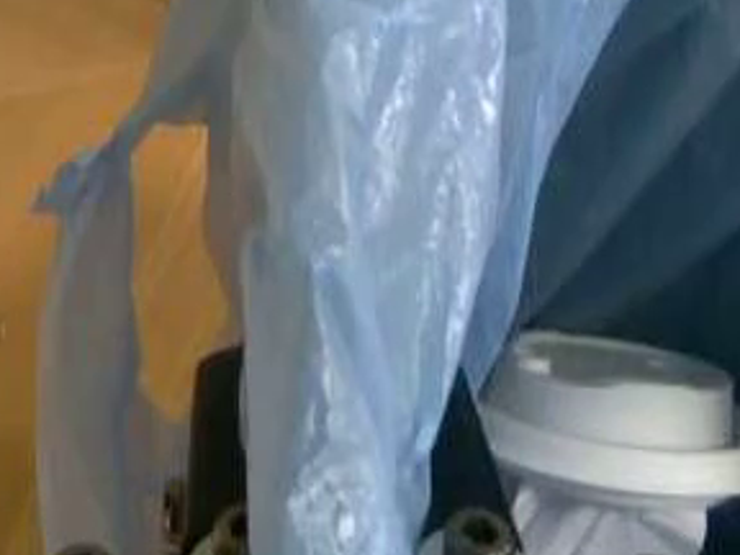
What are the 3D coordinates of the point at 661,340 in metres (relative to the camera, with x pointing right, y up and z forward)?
(0.084, -0.014, 0.259)

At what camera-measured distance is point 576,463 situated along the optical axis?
0.218 meters

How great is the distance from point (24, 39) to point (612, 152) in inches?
17.83

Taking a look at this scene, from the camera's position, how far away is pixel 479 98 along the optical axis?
0.100 metres

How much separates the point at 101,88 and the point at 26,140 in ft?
0.192

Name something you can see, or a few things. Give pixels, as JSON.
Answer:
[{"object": "blue bag", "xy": [396, 224]}]

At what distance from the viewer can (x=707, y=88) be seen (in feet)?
0.672

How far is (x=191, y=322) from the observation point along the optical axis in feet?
1.625

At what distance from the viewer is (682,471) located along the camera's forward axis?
217 millimetres

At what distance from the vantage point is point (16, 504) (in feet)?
1.399

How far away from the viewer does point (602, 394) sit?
223 mm

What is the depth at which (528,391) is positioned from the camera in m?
0.228

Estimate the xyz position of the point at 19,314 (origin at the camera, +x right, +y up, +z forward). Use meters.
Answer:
(-0.208, -0.016, 0.469)
